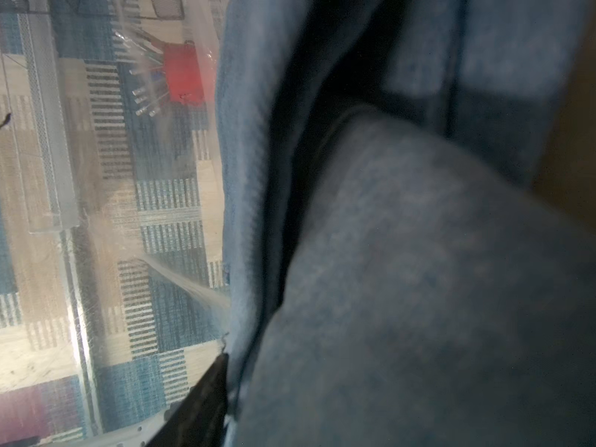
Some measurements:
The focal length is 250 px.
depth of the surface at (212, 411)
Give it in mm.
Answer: approximately 72 mm
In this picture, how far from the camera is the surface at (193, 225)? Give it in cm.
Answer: approximately 67.1 cm
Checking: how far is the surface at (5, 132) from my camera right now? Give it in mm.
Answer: approximately 532 mm
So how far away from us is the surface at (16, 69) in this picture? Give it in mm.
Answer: approximately 526 mm
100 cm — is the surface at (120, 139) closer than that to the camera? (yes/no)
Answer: yes
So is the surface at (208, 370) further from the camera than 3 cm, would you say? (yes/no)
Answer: yes
